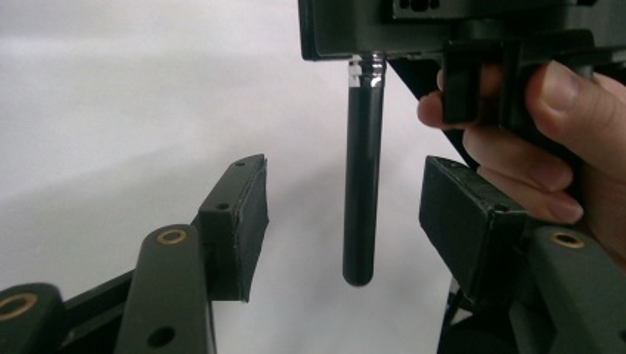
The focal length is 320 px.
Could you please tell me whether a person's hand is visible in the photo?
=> Yes, on the right.
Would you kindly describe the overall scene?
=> Two dark gripper jaws reach in from the lower left and lower right, with a dark rod hanging down between them. The rod extends from a black device at the top, and a person's fingers are wrapped around black parts at the right. The background is a plain, pale surface with soft shadows.
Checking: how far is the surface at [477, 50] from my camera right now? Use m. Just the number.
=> 0.139
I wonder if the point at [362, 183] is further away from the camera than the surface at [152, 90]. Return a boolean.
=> false
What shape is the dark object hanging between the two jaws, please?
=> A long, thin cylinder with a rounded end.
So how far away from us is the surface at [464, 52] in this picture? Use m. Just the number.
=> 0.138
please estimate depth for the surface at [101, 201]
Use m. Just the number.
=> 0.125
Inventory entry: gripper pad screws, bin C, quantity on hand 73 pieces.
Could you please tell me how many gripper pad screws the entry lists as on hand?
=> The entry lists 73 pieces on hand.
